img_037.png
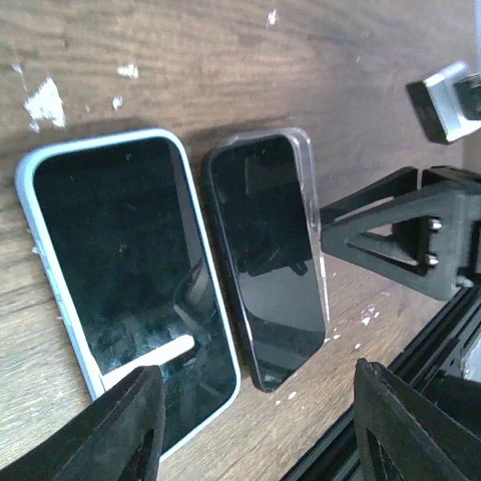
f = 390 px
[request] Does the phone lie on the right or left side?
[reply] left
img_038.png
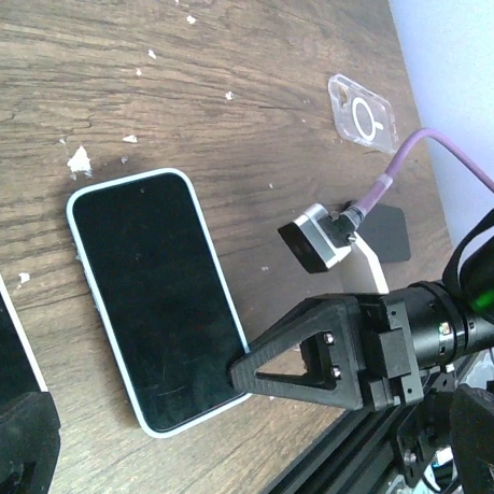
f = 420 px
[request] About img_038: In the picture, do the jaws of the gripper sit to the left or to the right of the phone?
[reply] right
